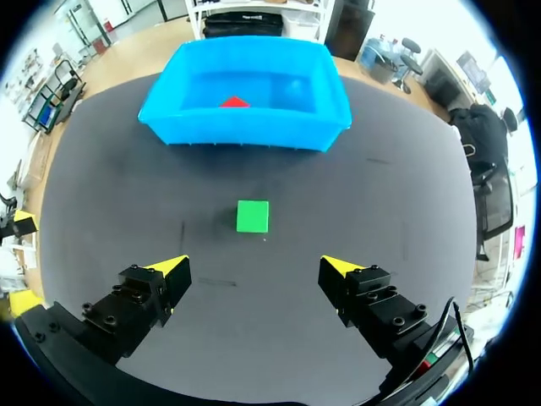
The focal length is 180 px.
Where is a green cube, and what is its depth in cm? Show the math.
Position in the image: (252, 216)
Edge pixels: (251, 233), (253, 201)
Size in pixels = √((253 − 251)² + (233 − 201)²) = 32 px
True size ≈ 3.1 cm
Depth = focal length × true size ÷ size in pixels = 180 × 3.1 ÷ 32 = 17.4 cm
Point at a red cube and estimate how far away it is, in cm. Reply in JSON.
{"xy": [234, 101], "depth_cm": 19.6}
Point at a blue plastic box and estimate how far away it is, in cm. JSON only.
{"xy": [246, 130], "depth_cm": 18.4}
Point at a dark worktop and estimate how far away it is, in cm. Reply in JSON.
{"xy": [380, 204], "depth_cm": 20.2}
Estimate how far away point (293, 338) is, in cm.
16.1
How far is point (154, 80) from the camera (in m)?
0.262
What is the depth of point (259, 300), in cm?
17.5
